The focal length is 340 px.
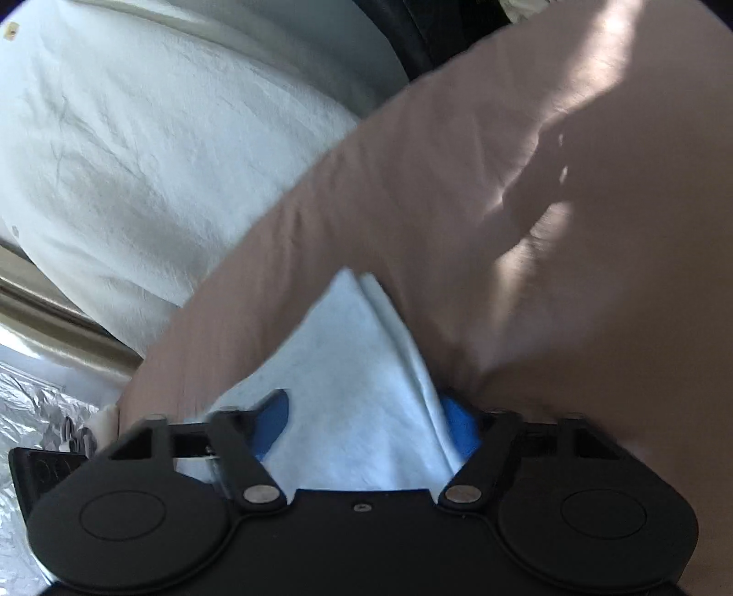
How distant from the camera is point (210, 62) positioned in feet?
1.107

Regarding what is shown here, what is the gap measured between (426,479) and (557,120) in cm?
17.9

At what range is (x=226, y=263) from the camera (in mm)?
372

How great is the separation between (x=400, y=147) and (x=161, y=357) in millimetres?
430

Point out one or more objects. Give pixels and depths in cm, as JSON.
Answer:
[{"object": "white duvet", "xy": [138, 138], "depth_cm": 40.3}, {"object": "brown sheet", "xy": [504, 206], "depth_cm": 14.2}]

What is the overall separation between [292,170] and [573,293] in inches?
17.80

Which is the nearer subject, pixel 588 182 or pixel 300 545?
pixel 300 545

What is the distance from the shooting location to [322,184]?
273 mm

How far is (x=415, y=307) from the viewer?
0.527 feet

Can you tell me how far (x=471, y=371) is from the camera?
130mm

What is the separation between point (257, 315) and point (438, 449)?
0.195 m

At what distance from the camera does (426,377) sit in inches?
5.46

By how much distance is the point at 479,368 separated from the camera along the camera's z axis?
0.417 ft

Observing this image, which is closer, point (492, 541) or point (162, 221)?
point (492, 541)

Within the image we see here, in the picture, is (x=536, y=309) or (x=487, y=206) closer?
(x=536, y=309)

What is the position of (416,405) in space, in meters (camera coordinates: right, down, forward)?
(0.021, 0.034, 0.135)

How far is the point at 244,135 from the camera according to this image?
0.425 m

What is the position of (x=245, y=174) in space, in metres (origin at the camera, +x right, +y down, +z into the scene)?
(-0.179, -0.224, 0.469)
